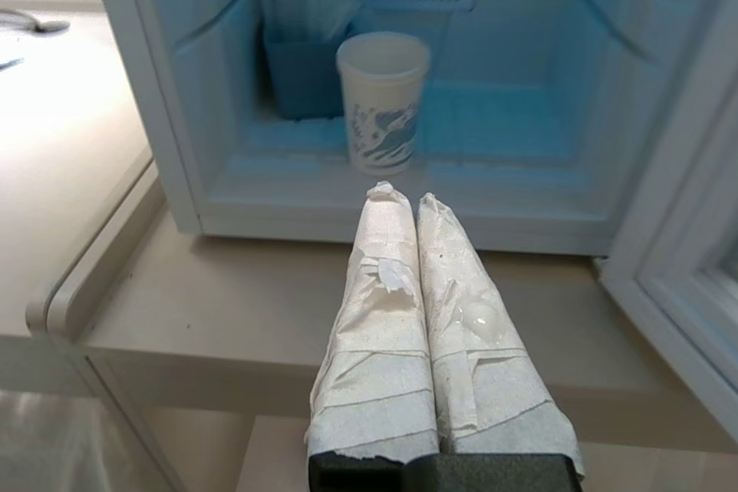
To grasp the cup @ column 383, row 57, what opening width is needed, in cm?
It measures about 5.9cm.
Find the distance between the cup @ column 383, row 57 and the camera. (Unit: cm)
Its depth is about 39.8cm.
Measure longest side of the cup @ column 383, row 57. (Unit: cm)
I'd say 11.3cm.
